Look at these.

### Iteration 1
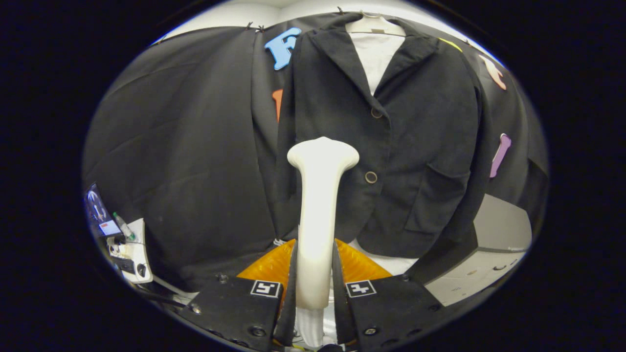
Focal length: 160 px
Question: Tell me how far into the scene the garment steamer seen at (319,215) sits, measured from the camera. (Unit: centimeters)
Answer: 13 centimeters


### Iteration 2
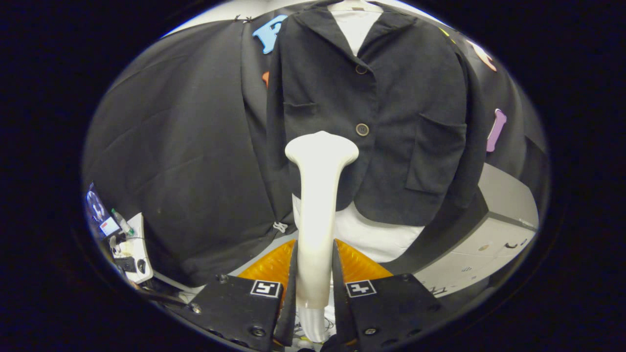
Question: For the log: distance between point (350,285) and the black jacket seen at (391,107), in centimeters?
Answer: 26 centimeters

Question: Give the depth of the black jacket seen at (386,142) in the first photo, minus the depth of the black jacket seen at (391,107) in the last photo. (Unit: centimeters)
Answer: 3 centimeters

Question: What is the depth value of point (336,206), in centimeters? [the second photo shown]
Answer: 30 centimeters


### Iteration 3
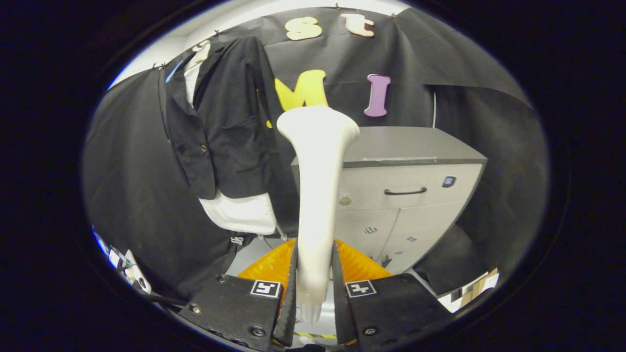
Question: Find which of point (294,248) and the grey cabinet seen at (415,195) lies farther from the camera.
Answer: The grey cabinet seen at (415,195)


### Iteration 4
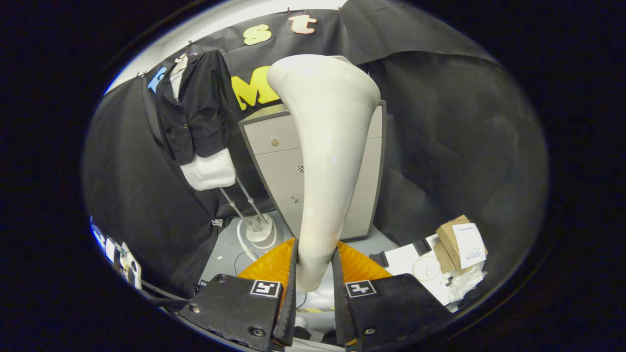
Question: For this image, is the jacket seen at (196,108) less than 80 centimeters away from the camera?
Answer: Yes

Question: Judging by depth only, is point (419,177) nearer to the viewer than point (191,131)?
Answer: No

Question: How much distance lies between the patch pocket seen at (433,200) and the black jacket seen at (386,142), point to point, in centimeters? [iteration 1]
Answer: 14 centimeters

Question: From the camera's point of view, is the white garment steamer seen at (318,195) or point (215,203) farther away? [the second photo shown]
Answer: Point (215,203)

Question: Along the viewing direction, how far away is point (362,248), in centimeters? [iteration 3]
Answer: 51 centimeters

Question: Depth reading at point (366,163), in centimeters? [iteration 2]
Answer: 26 centimeters

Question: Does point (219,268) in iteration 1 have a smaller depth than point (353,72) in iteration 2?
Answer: No

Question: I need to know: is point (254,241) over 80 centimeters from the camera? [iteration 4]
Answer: Yes

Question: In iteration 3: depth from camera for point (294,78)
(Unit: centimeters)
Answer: 63 centimeters

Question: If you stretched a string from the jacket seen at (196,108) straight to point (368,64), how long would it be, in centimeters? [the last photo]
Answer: 97 centimeters

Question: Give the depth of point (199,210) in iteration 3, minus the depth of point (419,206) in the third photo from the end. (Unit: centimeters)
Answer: 79 centimeters

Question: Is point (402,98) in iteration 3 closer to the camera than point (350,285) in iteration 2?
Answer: No

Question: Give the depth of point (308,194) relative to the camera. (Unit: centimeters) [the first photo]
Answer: 14 centimeters

